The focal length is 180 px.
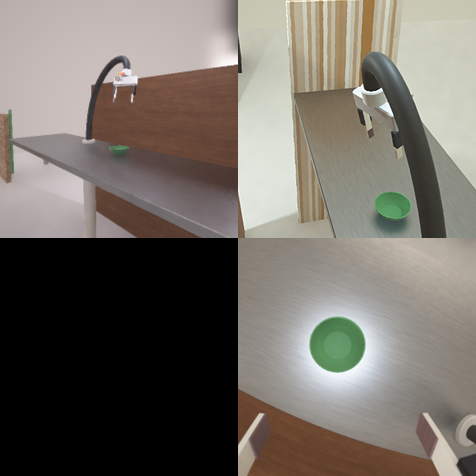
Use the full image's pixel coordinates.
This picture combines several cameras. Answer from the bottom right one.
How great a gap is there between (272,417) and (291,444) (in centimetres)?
26.1

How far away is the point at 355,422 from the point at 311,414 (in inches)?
4.00

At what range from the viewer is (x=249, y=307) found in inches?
14.77

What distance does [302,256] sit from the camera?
1.262ft

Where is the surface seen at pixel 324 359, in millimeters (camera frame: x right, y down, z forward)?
(-68, 5, 379)

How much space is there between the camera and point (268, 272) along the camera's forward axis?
37.8 cm

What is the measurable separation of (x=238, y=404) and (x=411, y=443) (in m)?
0.945

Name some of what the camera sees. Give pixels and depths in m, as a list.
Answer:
- bowl (337, 345): 0.391 m

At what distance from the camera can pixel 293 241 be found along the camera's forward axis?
38.2 centimetres

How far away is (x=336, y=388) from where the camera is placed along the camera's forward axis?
396mm

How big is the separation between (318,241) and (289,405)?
0.401m

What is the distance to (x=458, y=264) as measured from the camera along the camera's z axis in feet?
4.452

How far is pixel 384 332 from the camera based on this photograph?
404 millimetres

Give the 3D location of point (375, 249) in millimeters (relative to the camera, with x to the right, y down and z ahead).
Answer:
(49, -262, 400)

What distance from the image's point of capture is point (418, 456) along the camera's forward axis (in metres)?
0.417
